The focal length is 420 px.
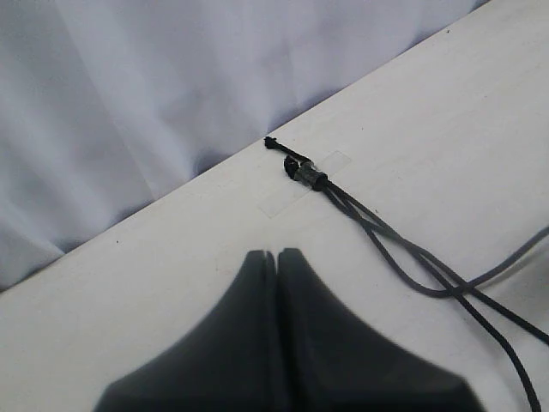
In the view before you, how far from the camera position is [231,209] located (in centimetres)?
55.1

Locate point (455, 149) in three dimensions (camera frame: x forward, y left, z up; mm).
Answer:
(556, -239, 48)

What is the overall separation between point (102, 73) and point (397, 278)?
1.237ft

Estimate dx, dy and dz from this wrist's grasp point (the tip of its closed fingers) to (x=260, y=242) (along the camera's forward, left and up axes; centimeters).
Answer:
(38.8, 1.7, -3.5)

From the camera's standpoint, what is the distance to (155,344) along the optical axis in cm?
44.3

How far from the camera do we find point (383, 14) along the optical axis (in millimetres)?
653

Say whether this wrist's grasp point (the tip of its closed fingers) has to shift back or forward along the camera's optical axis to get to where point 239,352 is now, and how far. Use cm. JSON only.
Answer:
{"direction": "back", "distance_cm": 5.3}

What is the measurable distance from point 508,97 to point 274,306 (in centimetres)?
62.7

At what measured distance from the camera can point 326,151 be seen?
593mm

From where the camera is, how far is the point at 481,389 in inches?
14.38

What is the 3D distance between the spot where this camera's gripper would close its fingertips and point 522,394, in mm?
346

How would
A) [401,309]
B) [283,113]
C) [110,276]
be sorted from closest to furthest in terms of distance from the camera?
[401,309] < [110,276] < [283,113]

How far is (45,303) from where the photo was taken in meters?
0.501

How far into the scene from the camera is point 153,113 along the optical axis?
0.513 metres

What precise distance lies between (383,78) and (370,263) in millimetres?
351

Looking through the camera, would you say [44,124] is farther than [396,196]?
No

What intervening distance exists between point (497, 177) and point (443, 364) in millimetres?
246

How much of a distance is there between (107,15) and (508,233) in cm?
47.2

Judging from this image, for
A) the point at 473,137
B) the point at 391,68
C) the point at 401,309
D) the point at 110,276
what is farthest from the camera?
the point at 391,68

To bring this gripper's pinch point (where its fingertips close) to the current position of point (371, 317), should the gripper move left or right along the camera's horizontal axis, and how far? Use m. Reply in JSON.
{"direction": "right", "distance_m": 0.096}

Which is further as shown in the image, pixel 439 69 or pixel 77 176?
pixel 439 69

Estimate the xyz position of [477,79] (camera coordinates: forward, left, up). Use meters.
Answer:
(0.647, -0.310, 0.163)

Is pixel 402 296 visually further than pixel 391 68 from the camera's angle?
No

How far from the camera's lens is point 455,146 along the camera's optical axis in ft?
1.840

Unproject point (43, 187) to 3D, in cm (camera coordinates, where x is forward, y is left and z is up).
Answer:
(48.3, 26.1, -0.1)

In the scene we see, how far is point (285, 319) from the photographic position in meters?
0.094

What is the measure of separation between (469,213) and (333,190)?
0.158m
